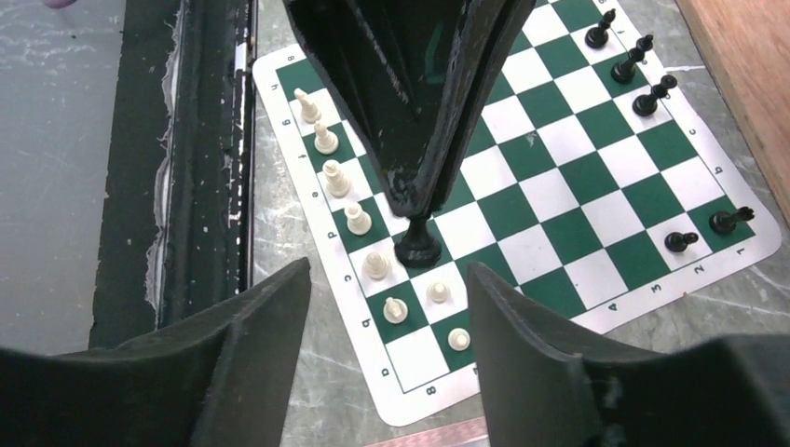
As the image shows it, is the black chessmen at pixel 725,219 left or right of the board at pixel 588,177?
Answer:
right
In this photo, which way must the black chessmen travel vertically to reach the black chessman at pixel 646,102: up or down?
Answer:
up
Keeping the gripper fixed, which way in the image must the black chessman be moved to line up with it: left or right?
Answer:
left
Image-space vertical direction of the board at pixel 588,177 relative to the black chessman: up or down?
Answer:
down
